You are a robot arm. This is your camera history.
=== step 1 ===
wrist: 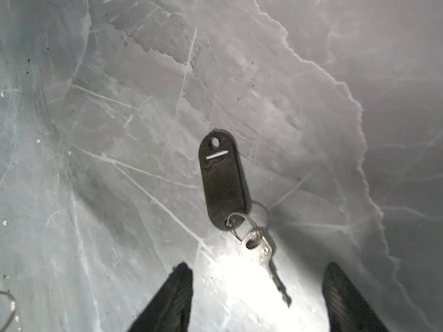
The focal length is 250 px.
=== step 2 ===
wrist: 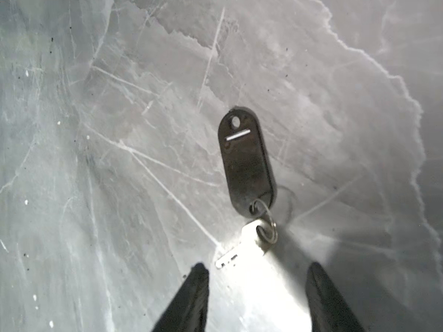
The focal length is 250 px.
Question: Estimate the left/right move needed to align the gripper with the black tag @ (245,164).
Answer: 0.3 centimetres left

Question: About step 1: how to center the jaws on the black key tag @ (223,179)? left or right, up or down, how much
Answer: 1.5 centimetres left; 0.7 centimetres up

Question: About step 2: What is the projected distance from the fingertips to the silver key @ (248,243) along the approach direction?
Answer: 2.2 centimetres

